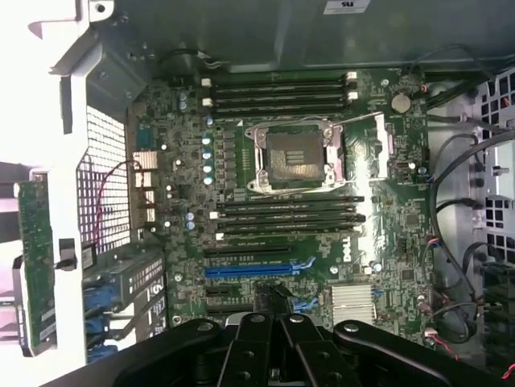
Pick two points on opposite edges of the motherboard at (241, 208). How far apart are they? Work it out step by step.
Physical size ≈ 30.0 cm
Edges: (138, 211), (427, 204)
Size in pixels = √((427 − 138)² + (211 − 204)²) = 289 px
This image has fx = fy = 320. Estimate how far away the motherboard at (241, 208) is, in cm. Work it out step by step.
Distance = focal length × physical size / size in pixels = 320 × 30.0 / 289 = 33.2 cm
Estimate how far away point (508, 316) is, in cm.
26.5
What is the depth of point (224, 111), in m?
0.33
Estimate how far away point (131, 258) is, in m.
0.28
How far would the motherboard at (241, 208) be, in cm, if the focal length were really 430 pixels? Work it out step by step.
Distance = focal length × physical size / size in pixels = 430 × 30.0 / 289 = 44.6 cm
